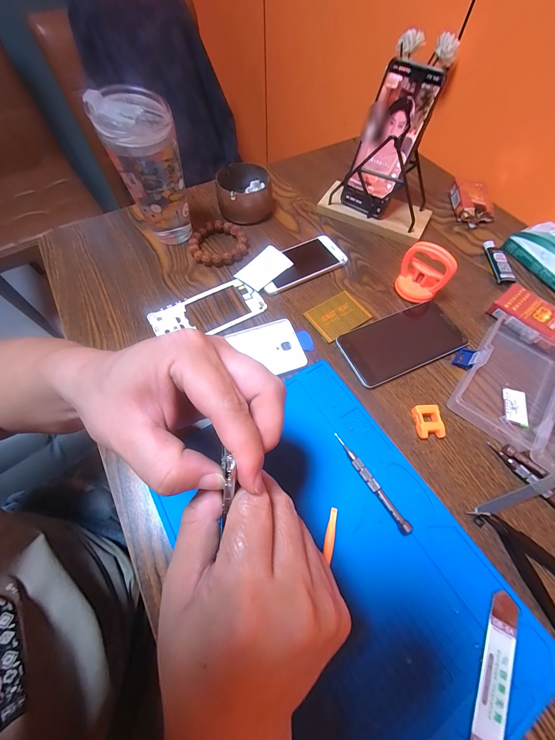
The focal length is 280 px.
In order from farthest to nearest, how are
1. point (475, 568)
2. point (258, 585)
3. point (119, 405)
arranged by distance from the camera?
point (475, 568) > point (119, 405) > point (258, 585)

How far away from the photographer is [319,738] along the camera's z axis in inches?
7.86

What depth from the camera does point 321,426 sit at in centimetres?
30.1

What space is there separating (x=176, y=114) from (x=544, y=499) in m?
1.18

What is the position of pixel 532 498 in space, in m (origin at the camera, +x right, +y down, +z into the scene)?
(0.246, 0.124, 0.273)

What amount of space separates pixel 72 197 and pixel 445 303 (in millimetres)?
1257

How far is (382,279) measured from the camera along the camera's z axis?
40.9 centimetres

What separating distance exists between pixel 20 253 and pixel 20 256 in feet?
0.04

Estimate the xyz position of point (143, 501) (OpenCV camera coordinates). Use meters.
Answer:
(-0.129, 0.125, 0.271)

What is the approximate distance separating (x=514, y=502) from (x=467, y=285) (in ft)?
0.94

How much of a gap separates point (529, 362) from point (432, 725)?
1.185 feet

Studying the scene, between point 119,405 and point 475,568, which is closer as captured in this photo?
point 119,405

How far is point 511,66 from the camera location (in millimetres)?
476

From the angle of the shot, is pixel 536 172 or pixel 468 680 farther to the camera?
pixel 536 172

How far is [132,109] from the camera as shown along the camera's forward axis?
12.83 inches

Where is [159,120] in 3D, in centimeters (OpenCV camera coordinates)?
(-13.6, -28.7, 32.6)

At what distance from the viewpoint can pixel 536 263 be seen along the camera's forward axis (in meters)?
0.41

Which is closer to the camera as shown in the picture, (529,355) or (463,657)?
(463,657)

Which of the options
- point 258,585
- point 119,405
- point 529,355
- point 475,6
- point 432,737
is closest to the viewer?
point 258,585

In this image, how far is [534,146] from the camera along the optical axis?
430 millimetres

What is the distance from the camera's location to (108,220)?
46.4 centimetres

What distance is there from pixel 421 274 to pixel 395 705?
0.42 metres

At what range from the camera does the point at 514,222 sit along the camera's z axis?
0.47 meters
